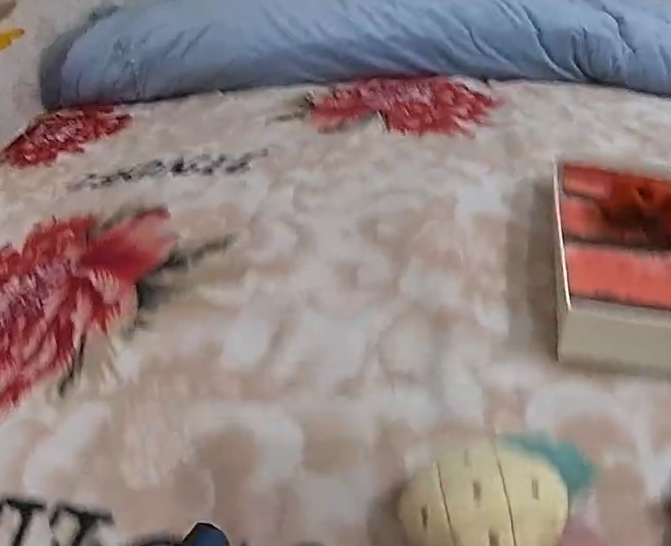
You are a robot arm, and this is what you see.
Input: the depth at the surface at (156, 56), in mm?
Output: Roughly 872 mm from the viewpoint.
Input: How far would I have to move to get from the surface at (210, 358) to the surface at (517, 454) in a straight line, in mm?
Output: It's about 179 mm.
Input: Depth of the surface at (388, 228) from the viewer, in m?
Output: 0.400 m or so.
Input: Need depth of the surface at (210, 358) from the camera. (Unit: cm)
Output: About 30.2 cm.
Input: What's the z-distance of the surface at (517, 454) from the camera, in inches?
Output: Somewhere near 7.4 in.
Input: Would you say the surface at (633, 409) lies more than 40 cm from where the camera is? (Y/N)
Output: N.
